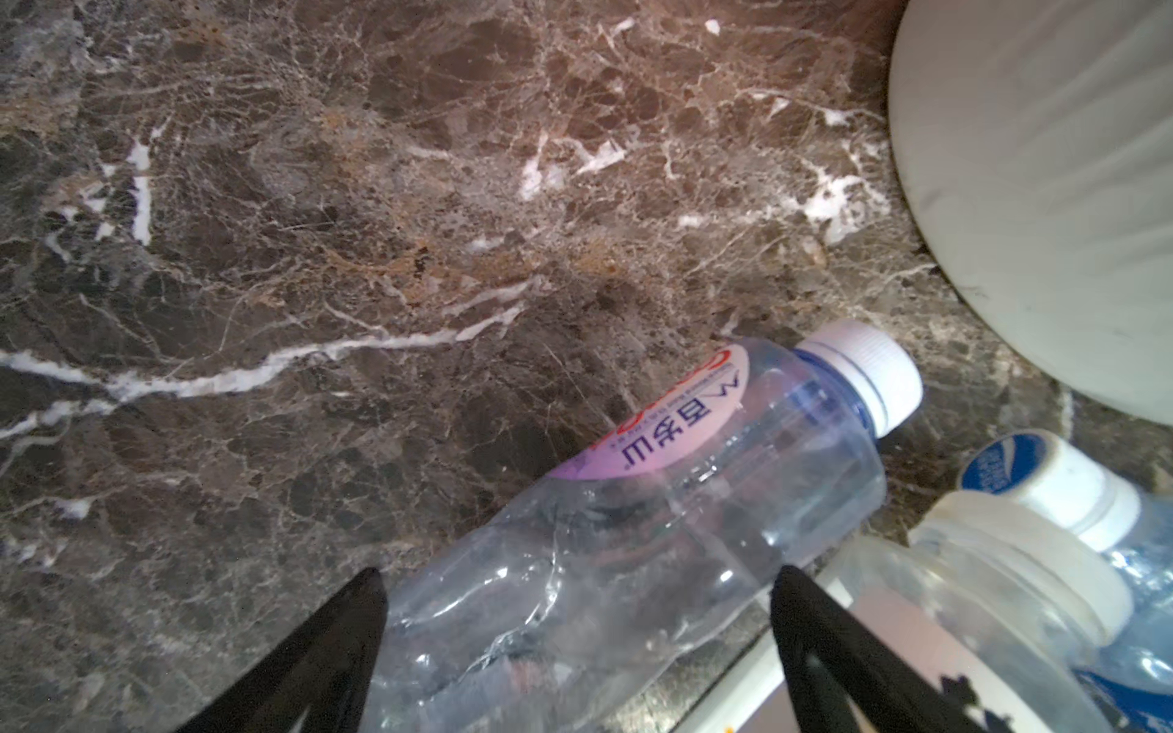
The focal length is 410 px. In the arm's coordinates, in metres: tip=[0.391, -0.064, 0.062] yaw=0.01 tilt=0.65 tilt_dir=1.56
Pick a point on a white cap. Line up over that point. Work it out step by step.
White cap: pixel (857, 349)
Going straight down, the gripper lands at: (568, 539)
Gap right in the image ≈ 0.080 m
Gap up in the image ≈ 0.054 m
Image right, in the arm's axes = (cos(yaw), sin(yaw)) = (cos(0.01), sin(0.01)) = (1.000, 0.010)
Image up, in the arm's axes = (-sin(yaw), cos(yaw)) = (-0.010, 1.000)
Move = gap right × image right + gap up × image up = 0.080 × (1.000, 0.010) + 0.054 × (-0.010, 1.000) = (0.079, 0.055) m
Target = tip + move = (0.391, -0.064) + (0.079, 0.055) = (0.470, -0.009) m
Length of the move = √(0.079² + 0.055²) = 0.096 m
Already lined up (within 0.02 m)? 0.096 ≥ 0.02, so no
